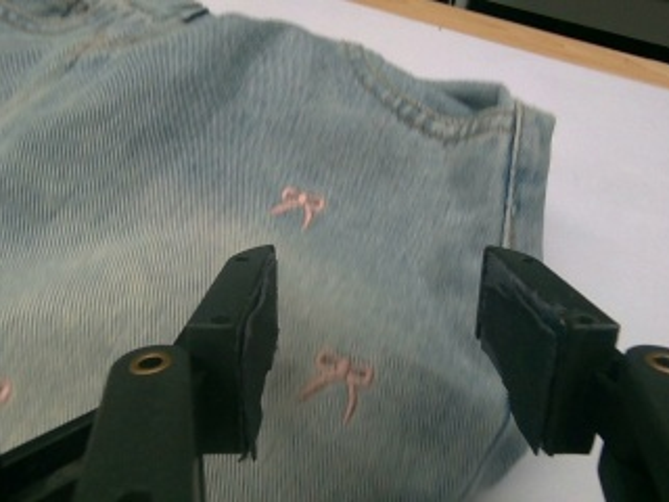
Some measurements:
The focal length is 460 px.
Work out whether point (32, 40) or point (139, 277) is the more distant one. point (32, 40)
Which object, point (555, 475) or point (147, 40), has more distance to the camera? point (147, 40)
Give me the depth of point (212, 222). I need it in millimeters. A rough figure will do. 145mm
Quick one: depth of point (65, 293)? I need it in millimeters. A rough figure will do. 128mm
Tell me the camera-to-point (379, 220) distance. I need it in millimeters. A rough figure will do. 158mm
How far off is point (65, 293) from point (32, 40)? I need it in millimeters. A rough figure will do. 169mm
